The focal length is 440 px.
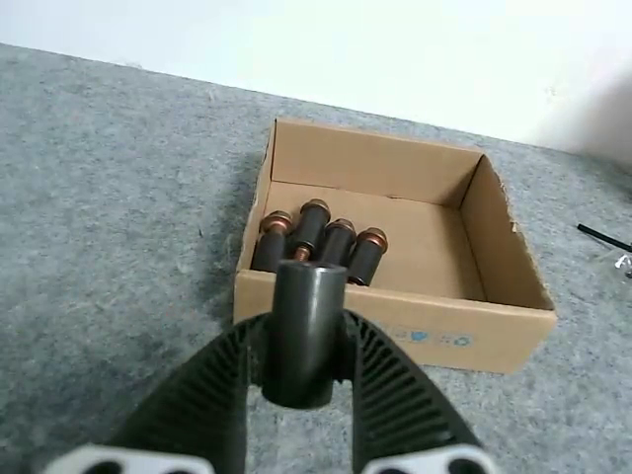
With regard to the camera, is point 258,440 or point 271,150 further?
point 271,150

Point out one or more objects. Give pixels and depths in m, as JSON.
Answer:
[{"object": "cardboard box", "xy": [444, 320], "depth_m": 0.207}, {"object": "dark sleeve", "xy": [303, 320], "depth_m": 0.116}]

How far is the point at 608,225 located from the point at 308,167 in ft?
0.838

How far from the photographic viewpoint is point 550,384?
9.50 inches

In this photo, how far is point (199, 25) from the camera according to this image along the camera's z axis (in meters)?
0.402

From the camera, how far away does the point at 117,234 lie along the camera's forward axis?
0.876 feet

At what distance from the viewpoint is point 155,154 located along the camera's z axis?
0.334 m

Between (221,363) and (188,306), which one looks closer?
(221,363)

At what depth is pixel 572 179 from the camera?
417 millimetres

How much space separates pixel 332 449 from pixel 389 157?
0.647 ft

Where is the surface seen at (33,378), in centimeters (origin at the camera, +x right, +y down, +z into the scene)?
(-12.9, 6.2, 19.5)

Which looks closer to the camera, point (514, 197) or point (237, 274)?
point (237, 274)

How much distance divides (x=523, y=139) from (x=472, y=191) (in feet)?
0.574

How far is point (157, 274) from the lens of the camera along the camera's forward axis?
25.0cm

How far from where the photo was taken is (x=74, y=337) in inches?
8.40

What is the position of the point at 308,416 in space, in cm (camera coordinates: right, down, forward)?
(-0.9, 8.2, 20.4)

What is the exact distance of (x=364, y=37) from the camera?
401mm

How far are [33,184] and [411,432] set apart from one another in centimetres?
29.7
